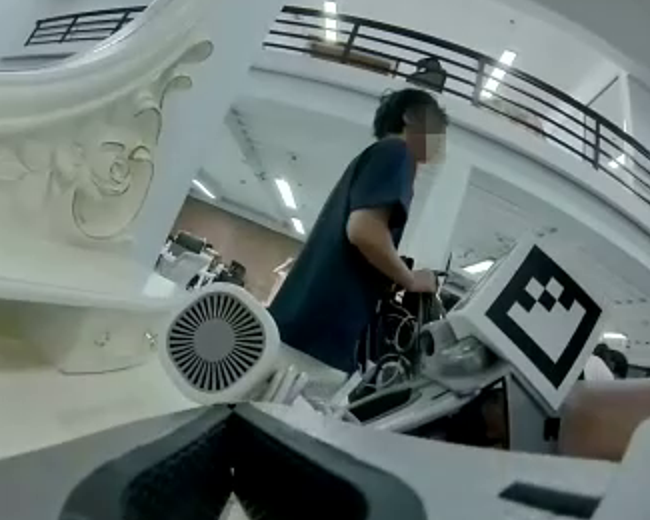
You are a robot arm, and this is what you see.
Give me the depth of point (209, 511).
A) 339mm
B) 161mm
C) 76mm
C
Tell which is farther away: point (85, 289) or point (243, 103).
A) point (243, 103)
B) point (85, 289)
A
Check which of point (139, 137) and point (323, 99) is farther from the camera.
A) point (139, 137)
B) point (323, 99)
B
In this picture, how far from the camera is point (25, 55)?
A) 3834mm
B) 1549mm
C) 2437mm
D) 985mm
C
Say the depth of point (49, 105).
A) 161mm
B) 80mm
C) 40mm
A
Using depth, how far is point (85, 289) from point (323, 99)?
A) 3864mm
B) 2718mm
B
